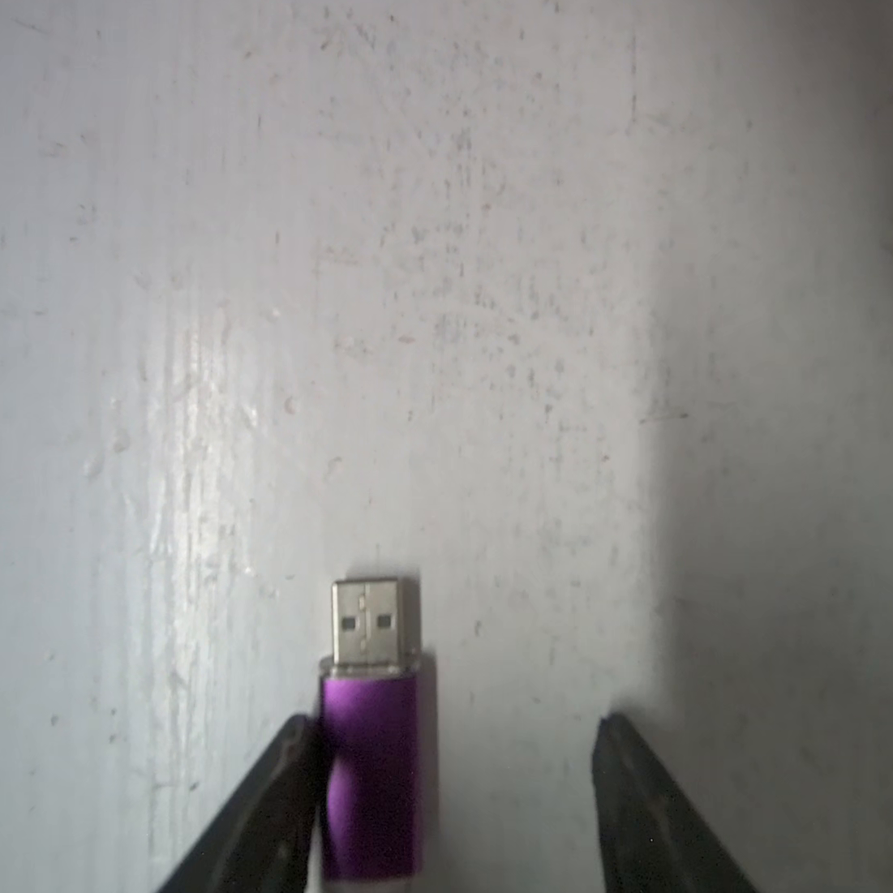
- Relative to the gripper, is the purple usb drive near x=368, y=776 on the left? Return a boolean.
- True
